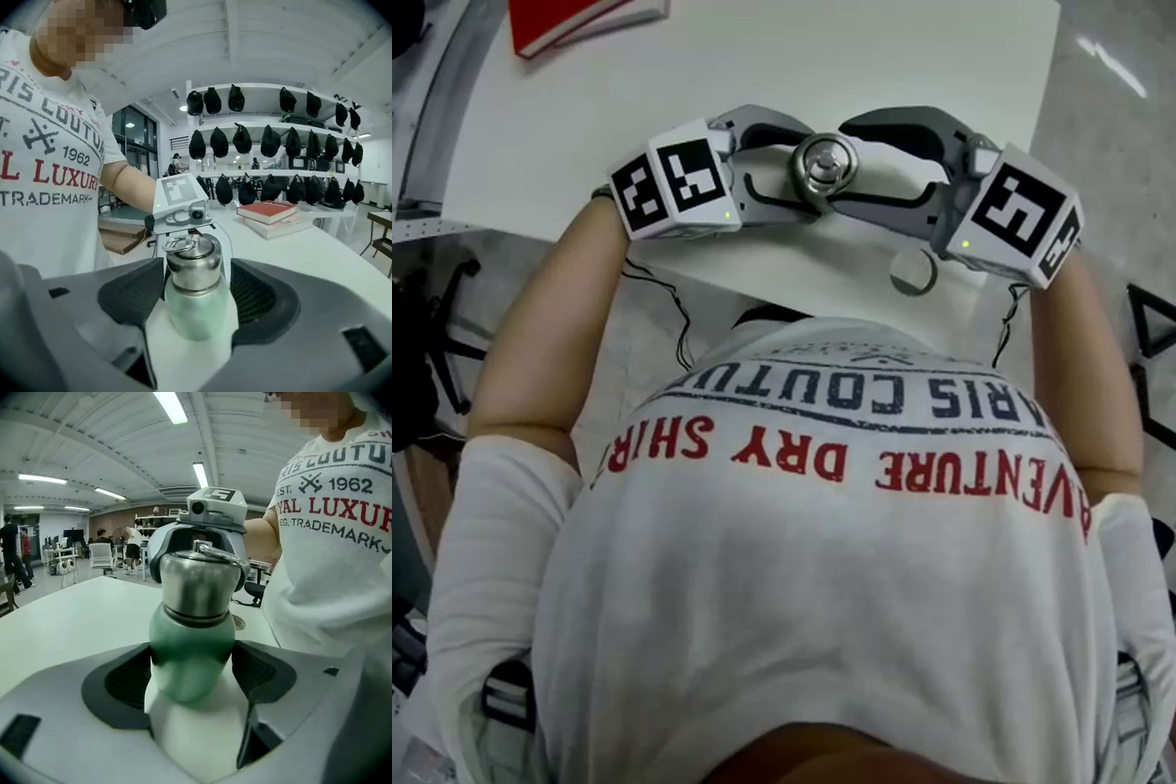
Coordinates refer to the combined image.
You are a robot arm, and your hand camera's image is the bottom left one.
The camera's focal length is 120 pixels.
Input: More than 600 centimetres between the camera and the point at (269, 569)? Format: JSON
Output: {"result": false}
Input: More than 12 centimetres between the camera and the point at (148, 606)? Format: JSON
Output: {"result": true}
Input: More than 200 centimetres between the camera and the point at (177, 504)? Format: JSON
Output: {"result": true}
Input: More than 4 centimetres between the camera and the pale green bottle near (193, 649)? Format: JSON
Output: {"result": true}
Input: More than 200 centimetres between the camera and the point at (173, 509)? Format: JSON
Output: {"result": true}
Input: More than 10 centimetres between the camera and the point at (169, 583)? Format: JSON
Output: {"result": false}
